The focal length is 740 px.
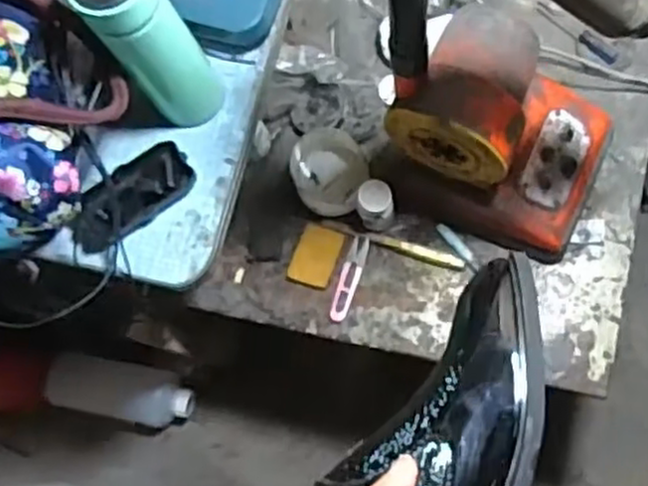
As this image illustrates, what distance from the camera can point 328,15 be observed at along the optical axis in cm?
89.3

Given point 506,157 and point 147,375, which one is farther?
point 147,375

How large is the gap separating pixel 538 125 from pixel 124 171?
0.44 meters

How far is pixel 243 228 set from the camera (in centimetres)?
91.9

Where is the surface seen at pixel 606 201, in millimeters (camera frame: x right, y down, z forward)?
(342, -51, 856)

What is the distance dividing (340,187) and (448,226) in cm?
14.5

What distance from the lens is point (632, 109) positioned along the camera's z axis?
881 mm

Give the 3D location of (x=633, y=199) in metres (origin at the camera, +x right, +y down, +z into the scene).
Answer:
(0.374, -0.053, 0.851)

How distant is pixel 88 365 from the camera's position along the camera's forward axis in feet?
3.96

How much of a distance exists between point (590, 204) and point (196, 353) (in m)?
0.70

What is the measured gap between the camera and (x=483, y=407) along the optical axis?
0.38 meters

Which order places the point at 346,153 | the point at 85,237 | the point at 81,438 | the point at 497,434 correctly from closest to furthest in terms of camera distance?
the point at 497,434
the point at 85,237
the point at 346,153
the point at 81,438

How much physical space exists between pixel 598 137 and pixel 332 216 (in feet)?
1.07

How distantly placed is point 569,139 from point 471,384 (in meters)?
0.50

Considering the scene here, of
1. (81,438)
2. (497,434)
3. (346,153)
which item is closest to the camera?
(497,434)

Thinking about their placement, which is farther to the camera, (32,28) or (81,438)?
(81,438)

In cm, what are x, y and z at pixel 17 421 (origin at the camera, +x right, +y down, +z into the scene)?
(-48.1, 28.6, 124.7)

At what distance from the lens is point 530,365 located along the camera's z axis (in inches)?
15.32

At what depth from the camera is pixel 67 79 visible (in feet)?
2.14

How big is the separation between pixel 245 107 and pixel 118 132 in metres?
0.12

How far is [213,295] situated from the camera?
89.3 centimetres

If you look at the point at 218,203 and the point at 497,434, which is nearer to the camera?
the point at 497,434

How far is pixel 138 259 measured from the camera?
0.71m
